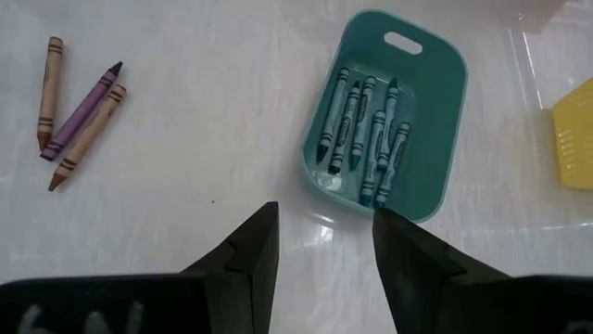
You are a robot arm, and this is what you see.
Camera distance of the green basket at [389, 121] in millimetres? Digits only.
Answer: 270
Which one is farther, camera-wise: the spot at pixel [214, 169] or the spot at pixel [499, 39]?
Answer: spot at pixel [499, 39]
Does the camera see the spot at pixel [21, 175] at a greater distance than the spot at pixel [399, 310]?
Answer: yes
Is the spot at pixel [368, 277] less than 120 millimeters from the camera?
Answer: no
